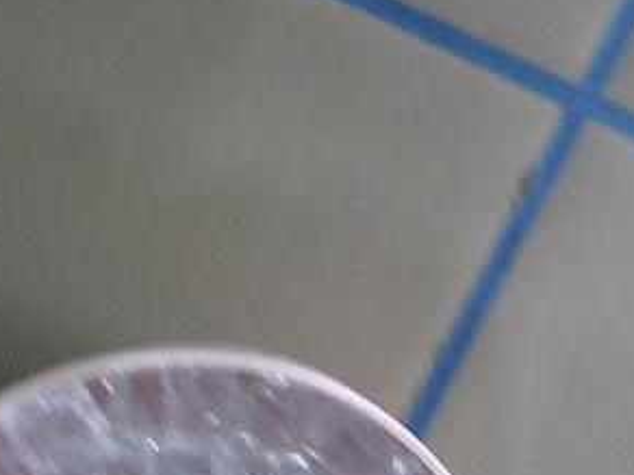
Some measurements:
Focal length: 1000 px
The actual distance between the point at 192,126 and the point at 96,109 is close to 1.4 in.
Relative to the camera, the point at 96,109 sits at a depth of 14.8 in.
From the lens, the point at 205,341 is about 15.3 in away.
